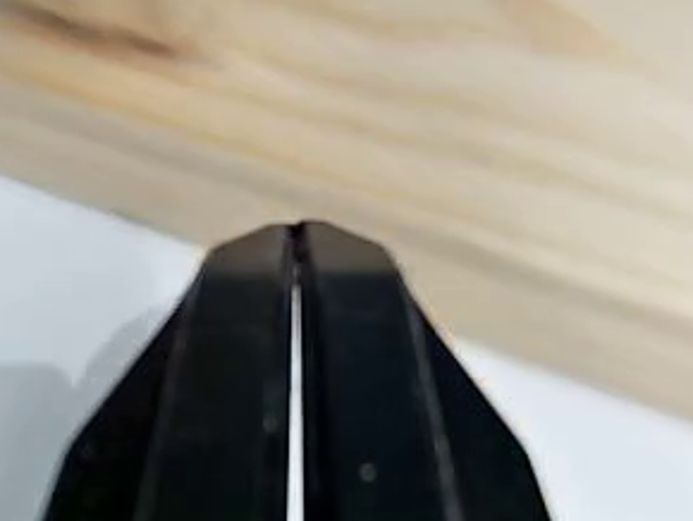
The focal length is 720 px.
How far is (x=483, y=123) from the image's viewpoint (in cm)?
13.9

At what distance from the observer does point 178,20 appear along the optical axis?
0.412 feet

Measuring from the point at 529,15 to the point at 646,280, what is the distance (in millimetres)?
67

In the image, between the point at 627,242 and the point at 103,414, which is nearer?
the point at 103,414

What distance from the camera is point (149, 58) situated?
130 mm

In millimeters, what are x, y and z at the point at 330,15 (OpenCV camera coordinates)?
(-3, -50, 145)

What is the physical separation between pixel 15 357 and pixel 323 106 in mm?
69

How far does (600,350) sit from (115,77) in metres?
0.097

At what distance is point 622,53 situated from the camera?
0.161m

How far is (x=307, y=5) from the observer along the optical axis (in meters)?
0.146

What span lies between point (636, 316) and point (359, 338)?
72 millimetres

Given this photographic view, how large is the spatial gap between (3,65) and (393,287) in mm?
88

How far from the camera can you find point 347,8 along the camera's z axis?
14.8 centimetres

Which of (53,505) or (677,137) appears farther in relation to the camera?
(677,137)

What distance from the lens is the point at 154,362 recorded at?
7.0 cm

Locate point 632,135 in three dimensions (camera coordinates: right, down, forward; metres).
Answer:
(0.055, -0.025, 0.146)

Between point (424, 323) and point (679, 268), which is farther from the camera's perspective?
point (679, 268)

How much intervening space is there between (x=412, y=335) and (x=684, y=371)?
0.078m

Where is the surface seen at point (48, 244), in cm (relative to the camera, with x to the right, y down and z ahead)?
(-5.2, -0.3, 12.3)

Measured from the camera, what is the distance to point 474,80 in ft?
0.474

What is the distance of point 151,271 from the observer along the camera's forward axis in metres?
0.125
